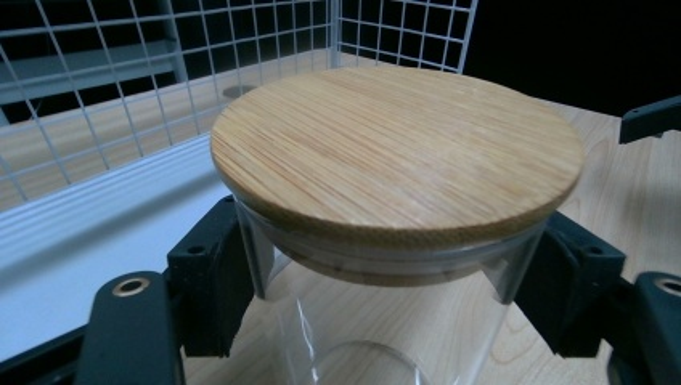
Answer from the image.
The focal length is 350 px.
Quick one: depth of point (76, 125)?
0.349 m
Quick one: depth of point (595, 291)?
0.070 m
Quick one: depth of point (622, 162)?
0.322 m
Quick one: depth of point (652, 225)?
0.249 m
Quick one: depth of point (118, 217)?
0.212 m
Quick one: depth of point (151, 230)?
0.205 m
